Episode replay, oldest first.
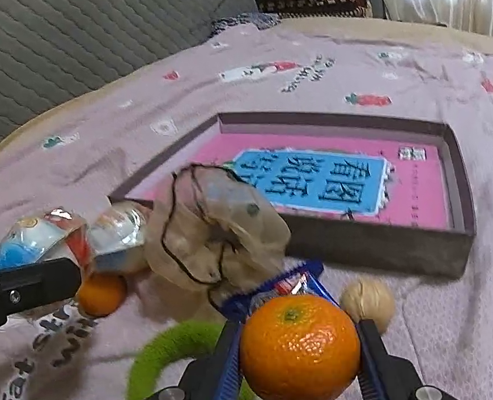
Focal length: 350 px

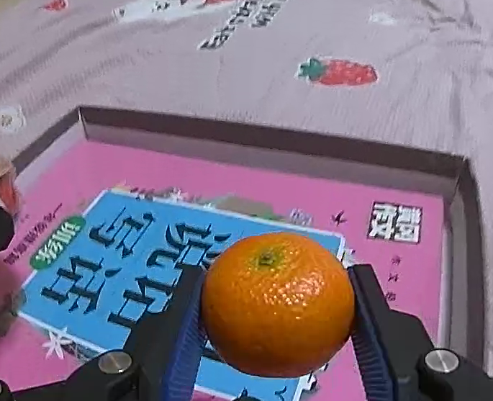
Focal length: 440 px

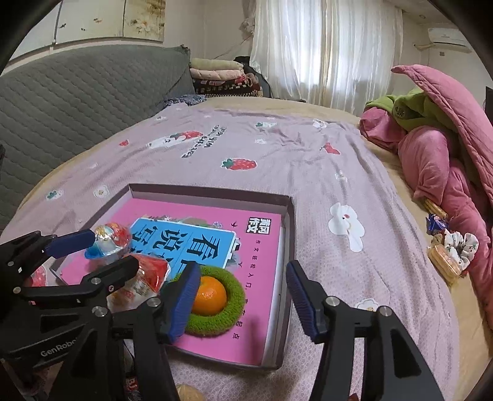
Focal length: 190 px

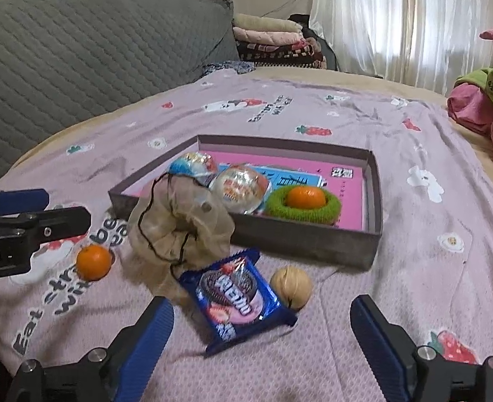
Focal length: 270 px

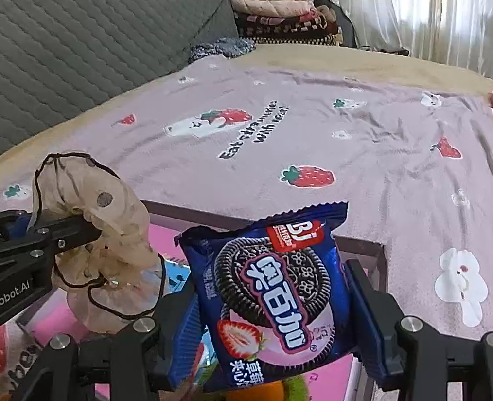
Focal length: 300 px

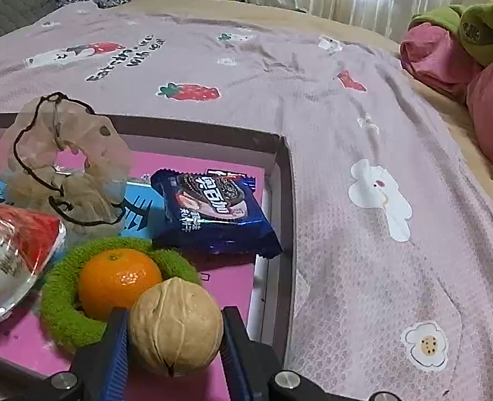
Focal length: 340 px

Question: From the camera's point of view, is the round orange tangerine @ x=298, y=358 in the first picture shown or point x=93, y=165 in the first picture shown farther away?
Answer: Point x=93, y=165 in the first picture shown is the farther one.

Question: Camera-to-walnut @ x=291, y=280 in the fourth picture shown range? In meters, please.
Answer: It's roughly 0.186 m from the lens.

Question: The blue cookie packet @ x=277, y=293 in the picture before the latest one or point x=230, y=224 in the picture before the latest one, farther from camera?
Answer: Point x=230, y=224 in the picture before the latest one is deeper.

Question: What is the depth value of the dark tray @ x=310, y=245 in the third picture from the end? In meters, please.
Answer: Somewhere near 0.226 m.

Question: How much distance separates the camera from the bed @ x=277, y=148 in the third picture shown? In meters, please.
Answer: Close to 0.489 m.

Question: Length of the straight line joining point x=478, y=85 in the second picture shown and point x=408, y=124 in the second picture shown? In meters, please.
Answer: Close to 0.109 m.

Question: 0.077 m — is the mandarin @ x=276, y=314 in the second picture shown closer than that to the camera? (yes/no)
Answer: No.

